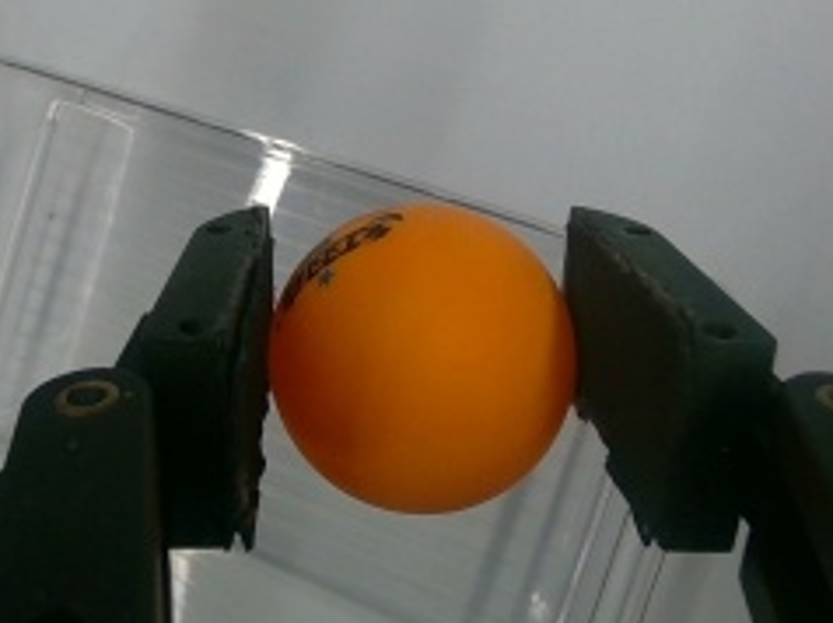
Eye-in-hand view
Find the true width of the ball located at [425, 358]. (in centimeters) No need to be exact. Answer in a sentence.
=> A grasp on the ball located at [425, 358] requires a jaw opening of about 3 cm.
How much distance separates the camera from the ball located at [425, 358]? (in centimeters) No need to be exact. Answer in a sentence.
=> The distance from the camera to the ball located at [425, 358] is 8 cm.
